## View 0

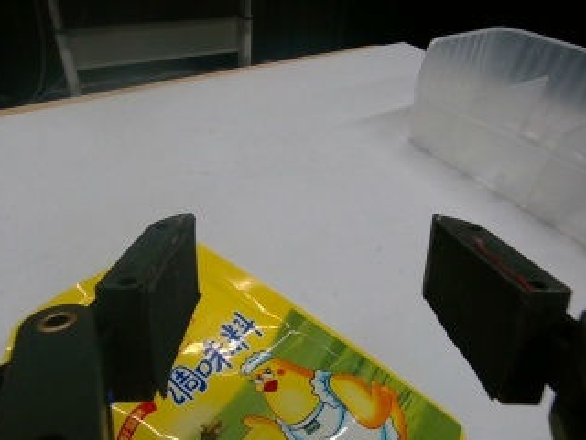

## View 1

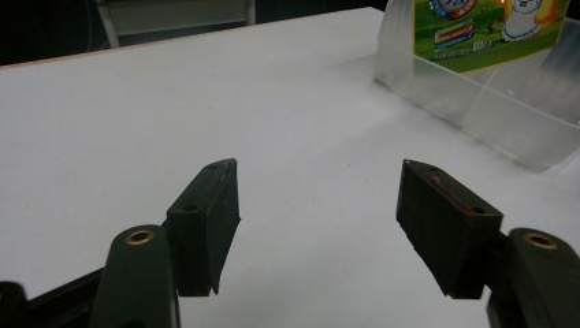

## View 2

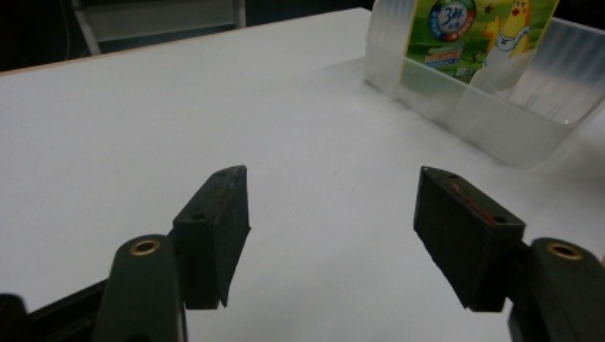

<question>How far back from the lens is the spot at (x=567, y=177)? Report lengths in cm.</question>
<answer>27.7 cm or so.</answer>
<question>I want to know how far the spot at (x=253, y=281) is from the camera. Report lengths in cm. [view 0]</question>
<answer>23.1 cm.</answer>
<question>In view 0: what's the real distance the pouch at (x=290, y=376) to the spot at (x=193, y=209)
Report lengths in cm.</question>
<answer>It's about 15.3 cm.</answer>
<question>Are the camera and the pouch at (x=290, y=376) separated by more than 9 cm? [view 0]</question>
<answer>Yes</answer>
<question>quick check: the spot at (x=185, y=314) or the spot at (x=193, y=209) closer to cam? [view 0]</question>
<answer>I'd say the spot at (x=185, y=314).</answer>
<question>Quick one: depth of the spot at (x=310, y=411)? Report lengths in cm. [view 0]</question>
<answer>17.5 cm.</answer>
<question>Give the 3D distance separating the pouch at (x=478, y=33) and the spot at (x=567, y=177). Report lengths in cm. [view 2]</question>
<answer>Close to 16.2 cm.</answer>
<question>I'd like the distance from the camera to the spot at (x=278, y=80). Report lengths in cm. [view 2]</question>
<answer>That's 37.0 cm.</answer>
